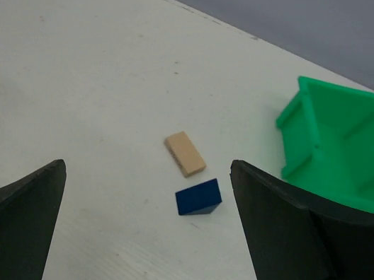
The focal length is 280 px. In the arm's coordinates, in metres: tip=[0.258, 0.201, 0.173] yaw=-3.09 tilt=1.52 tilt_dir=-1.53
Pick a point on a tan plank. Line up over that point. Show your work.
Tan plank: pixel (184, 153)
Spot straight below the gripper: (125, 246)
Gap right in the picture ≈ 0.069 m
Gap up in the picture ≈ 0.115 m
Picture right, in the arm's axes = (cos(yaw), sin(yaw)) = (cos(-3.09), sin(-3.09)) = (-0.999, -0.052)
Picture up, in the arm's axes = (-sin(yaw), cos(yaw)) = (0.052, -0.999)
Move = gap right × picture right + gap up × picture up = 0.069 × (-0.999, -0.052) + 0.115 × (0.052, -0.999) = (-0.063, -0.118) m
Goal = tip + move = (0.258, 0.201) + (-0.063, -0.118) = (0.195, 0.083) m
Length of the move = √((-0.063)² + (-0.118)²) = 0.134 m
Lined up before the move (within 0.02 m)? 0.134 ≥ 0.02, so no
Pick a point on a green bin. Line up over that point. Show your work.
Green bin: pixel (335, 145)
Spot straight below the gripper: (125, 246)
Gap right in the picture ≈ 0.316 m
Gap up in the picture ≈ 0.159 m
Picture right, in the arm's axes = (cos(yaw), sin(yaw)) = (cos(-3.09), sin(-3.09)) = (-0.999, -0.052)
Picture up, in the arm's axes = (-sin(yaw), cos(yaw)) = (0.052, -0.999)
Move = gap right × picture right + gap up × picture up = 0.316 × (-0.999, -0.052) + 0.159 × (0.052, -0.999) = (-0.307, -0.175) m
Goal = tip + move = (0.258, 0.201) + (-0.307, -0.175) = (-0.049, 0.026) m
Length of the move = √((-0.307)² + (-0.175)²) = 0.353 m
Lined up before the move (within 0.02 m)? 0.353 ≥ 0.02, so no
